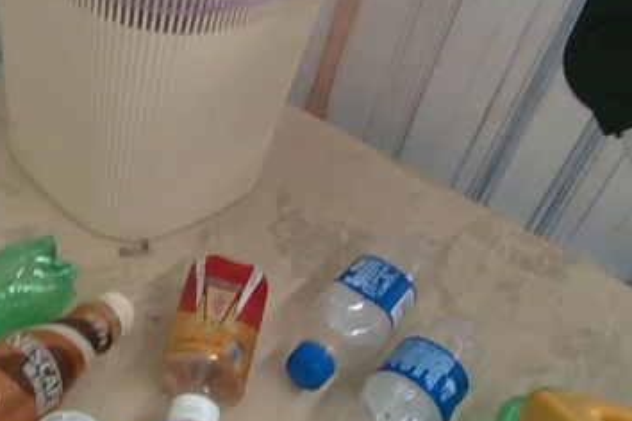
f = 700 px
the green bottle at <22, 286> depth from viewpoint (metres) ... 0.452
true distance the green bottle at <22, 286> to the blue-capped bottle at <359, 311> (metres) ... 0.234
camera depth of the blue-capped bottle at <359, 311> (metres) ... 0.499
the blue-capped bottle at <359, 311> width estimate (metres) ... 0.057
